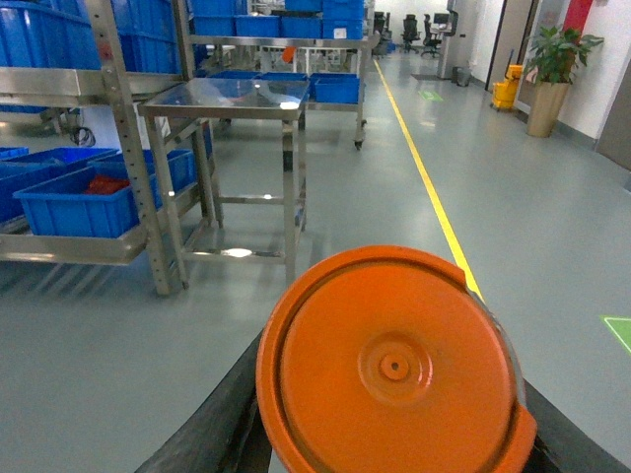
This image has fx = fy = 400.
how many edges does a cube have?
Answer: a cube has twelve edges.
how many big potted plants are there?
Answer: just one
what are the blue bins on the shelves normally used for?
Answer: storing and sorting items
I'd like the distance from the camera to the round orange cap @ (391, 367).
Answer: 0.068 metres
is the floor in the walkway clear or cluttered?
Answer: the walkway floor is clear.
